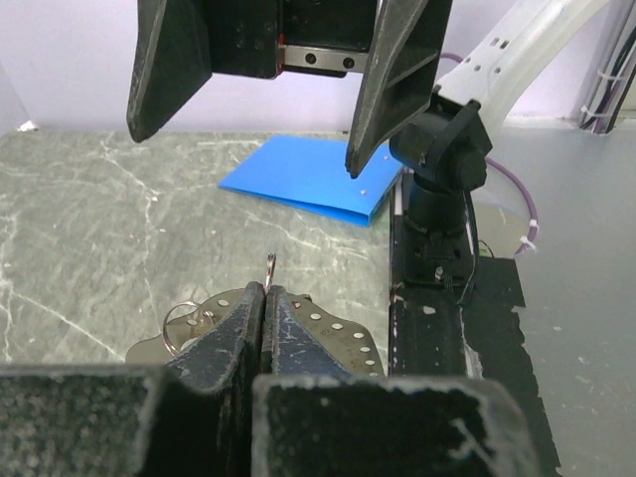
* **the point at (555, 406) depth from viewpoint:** 13.5 inches
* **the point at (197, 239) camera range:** 20.1 inches
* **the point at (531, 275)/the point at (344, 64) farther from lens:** the point at (531, 275)
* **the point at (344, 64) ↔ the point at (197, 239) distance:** 13.6 inches
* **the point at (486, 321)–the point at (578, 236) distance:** 6.9 inches
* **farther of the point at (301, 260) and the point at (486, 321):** the point at (301, 260)
